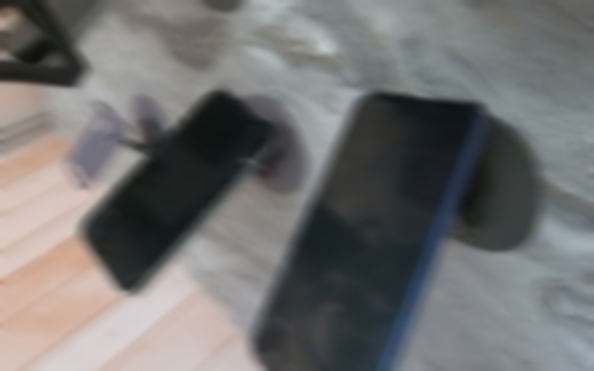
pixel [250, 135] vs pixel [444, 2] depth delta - 8.2 centimetres.
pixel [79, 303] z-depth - 62.1 centimetres.
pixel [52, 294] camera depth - 62.8 centimetres.
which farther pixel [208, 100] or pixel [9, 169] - Pixel [9, 169].
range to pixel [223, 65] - 40.5 centimetres.
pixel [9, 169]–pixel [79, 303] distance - 31.6 centimetres.
